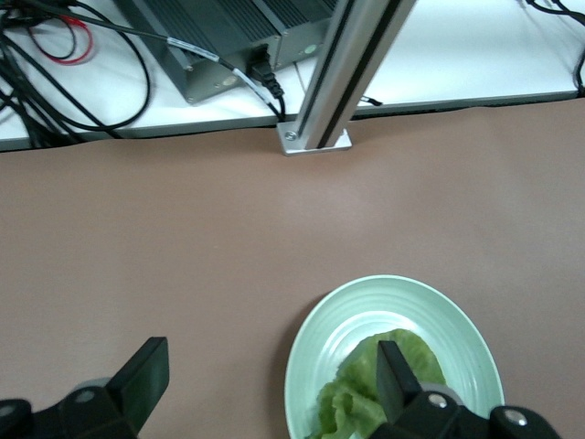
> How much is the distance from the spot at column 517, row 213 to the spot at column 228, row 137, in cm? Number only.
36
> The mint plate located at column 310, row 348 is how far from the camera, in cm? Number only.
30
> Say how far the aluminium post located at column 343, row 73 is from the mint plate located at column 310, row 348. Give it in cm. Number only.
23
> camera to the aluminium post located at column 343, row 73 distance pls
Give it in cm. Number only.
29
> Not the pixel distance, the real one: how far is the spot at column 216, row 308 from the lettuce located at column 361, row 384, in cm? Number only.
14
